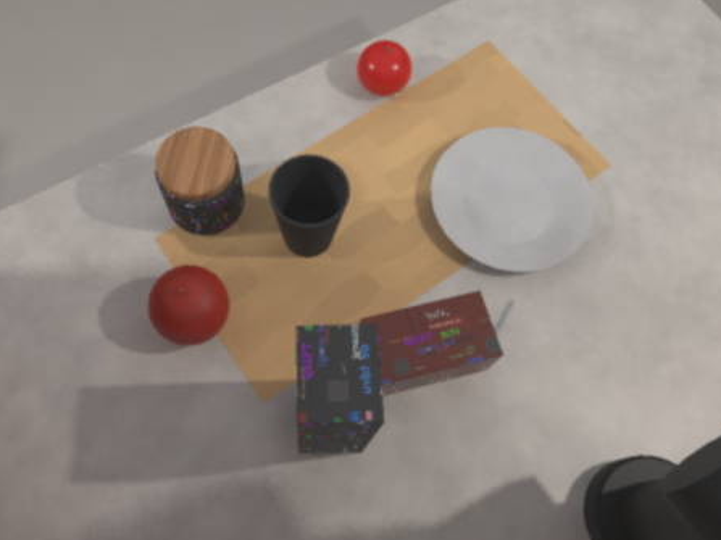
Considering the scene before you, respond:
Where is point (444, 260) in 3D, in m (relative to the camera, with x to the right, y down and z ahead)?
(0.094, -0.012, 0.786)

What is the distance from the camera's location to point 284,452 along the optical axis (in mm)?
698

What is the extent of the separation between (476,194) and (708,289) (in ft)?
0.899

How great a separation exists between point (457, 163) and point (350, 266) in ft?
0.589

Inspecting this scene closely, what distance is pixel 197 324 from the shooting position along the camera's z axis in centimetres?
66.9

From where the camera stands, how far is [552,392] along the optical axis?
74.3cm

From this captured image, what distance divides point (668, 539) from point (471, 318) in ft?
0.799

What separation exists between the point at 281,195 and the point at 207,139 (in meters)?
0.097

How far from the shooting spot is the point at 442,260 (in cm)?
78.6

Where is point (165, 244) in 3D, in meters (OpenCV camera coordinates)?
(-0.222, -0.030, 0.765)

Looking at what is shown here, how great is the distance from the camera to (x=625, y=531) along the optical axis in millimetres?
667

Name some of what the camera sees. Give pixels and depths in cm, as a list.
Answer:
- cup [308,202]: 76.9 cm
- jar [200,181]: 68.5 cm
- box [337,387]: 52.0 cm

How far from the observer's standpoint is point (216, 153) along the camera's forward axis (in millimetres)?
697

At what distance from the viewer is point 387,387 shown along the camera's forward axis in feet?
2.235

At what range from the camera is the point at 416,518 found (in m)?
0.687
